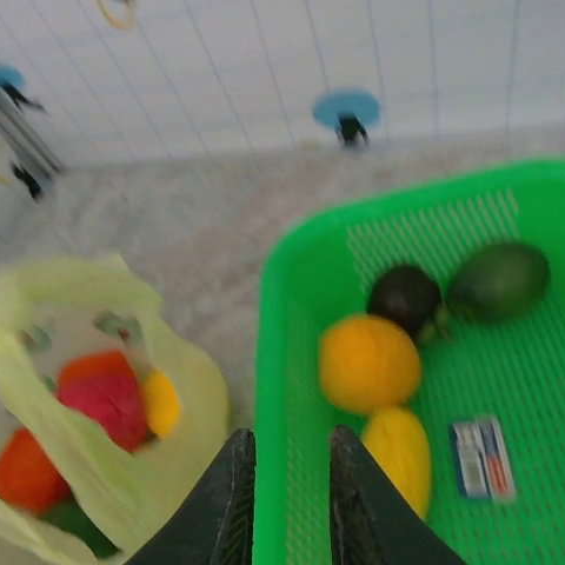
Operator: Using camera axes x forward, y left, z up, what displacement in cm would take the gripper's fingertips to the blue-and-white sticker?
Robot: (21.7, -13.5, -9.0)
